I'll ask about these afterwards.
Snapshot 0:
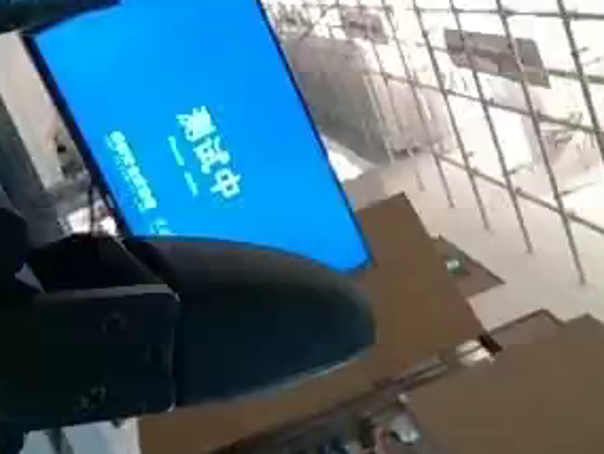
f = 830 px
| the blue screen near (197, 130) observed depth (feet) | 4.1 |
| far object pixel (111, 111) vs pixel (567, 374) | pixel (567, 374) |
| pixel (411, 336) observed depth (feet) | 13.5 |
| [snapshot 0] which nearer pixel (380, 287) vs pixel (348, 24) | pixel (380, 287) |
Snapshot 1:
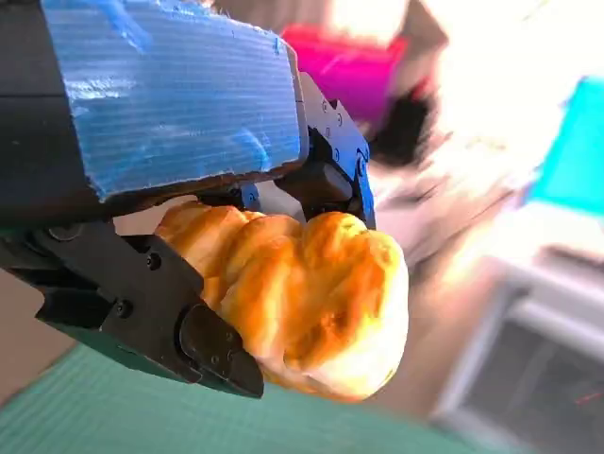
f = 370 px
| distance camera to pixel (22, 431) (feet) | 0.9 |
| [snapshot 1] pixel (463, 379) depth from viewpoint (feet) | 3.3 |
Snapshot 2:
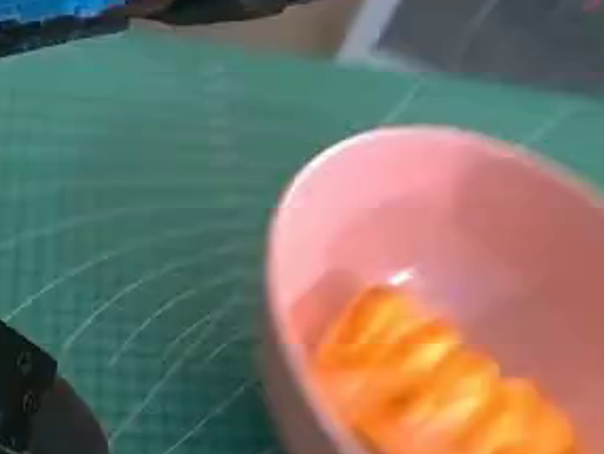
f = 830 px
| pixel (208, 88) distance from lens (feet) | 1.7 |
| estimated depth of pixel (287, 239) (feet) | 1.2 |
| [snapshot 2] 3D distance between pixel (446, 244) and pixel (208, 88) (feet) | 0.6 |
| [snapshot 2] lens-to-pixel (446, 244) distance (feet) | 1.4 |
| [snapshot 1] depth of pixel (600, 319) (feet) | 2.6 |
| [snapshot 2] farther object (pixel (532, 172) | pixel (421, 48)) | pixel (421, 48) |
